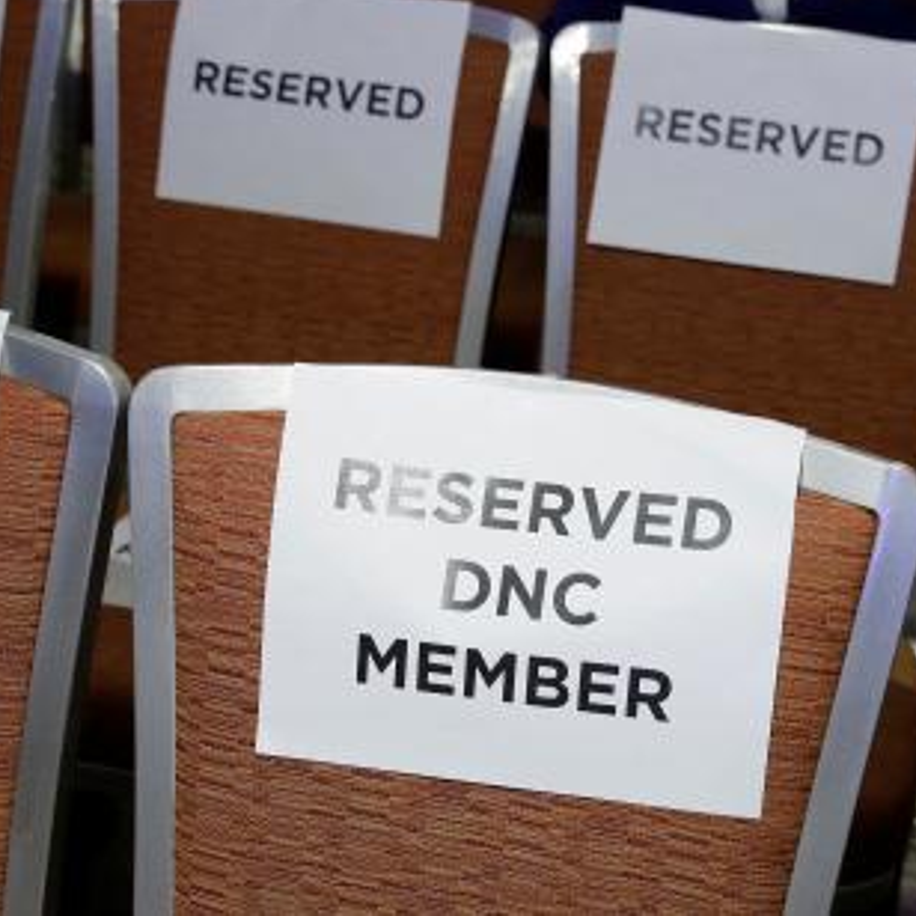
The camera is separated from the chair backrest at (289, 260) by 3.22 m.
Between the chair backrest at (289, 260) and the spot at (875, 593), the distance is 1.21 m.
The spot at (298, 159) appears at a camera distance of 3.13 m.
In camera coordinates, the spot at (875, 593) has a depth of 2.08 m.
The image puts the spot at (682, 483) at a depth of 2.07 m.
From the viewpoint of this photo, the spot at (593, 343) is 3.17 m away.
